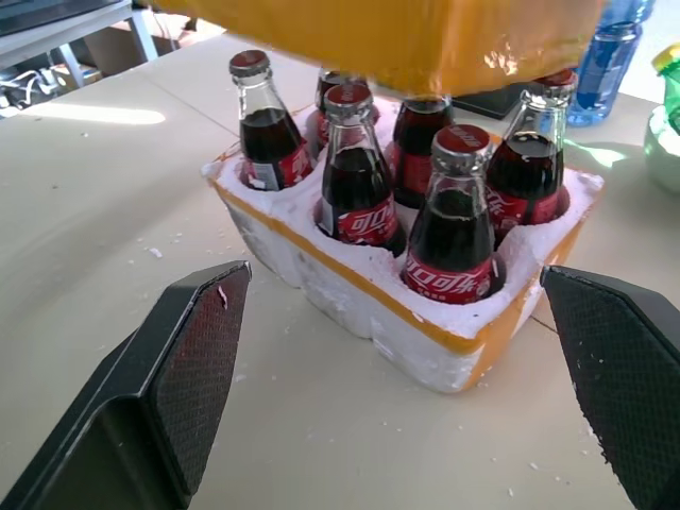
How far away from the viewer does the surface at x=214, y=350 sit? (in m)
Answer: 0.077 m
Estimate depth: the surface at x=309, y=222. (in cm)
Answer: 28.4 cm
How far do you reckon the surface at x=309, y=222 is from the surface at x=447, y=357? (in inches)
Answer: 4.9 in
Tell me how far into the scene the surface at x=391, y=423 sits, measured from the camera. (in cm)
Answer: 29.3 cm
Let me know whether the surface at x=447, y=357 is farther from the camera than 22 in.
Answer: No
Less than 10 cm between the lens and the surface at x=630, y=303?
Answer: Yes
